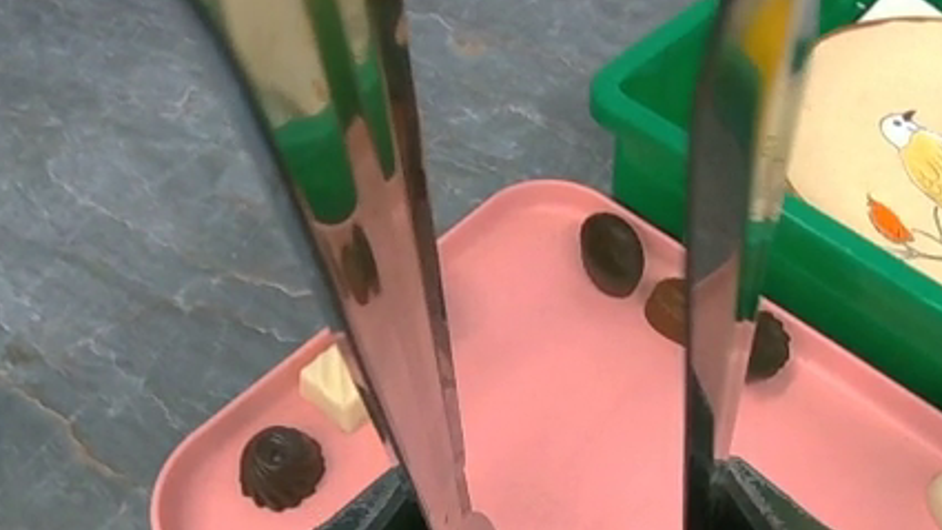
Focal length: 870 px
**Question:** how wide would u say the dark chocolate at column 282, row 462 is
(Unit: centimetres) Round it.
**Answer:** 3 cm.

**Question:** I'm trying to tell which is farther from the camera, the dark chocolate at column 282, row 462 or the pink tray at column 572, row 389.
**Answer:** The pink tray.

